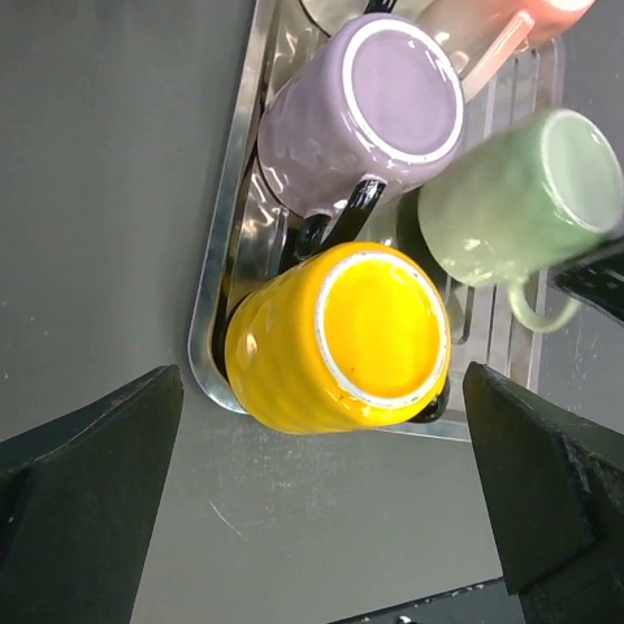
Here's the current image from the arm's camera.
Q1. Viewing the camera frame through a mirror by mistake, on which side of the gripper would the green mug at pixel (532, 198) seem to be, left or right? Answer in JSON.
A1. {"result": "left"}

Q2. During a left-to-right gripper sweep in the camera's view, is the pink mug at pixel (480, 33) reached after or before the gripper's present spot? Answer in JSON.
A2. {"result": "after"}

